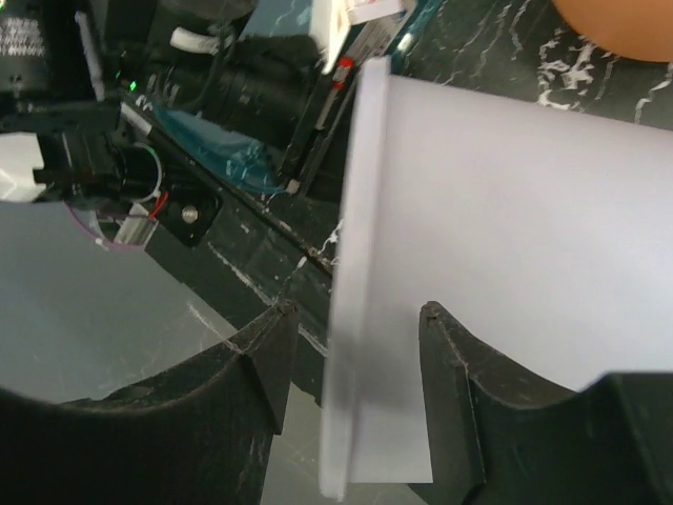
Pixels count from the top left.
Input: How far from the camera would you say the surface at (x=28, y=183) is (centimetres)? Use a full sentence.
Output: From the lens, the surface at (x=28, y=183) is about 39.1cm away.
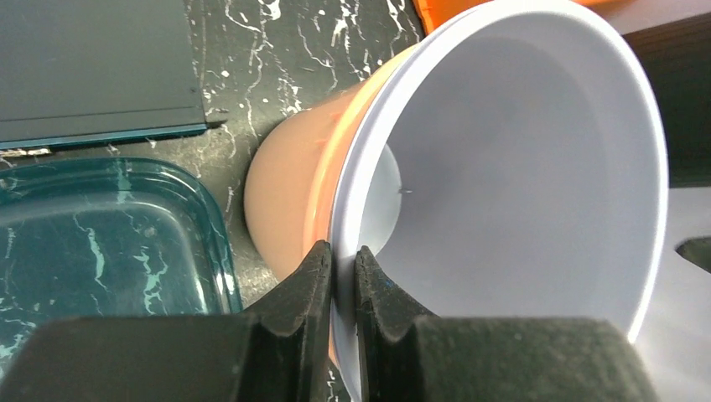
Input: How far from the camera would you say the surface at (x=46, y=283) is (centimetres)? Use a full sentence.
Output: From the lens, the surface at (x=46, y=283) is about 32.8cm away.
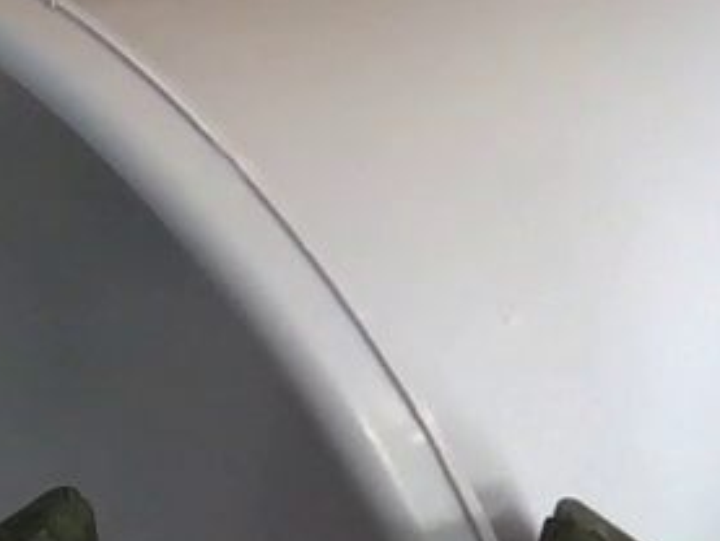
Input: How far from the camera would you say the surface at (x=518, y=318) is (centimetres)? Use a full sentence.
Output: From the lens, the surface at (x=518, y=318) is about 14.6cm away.
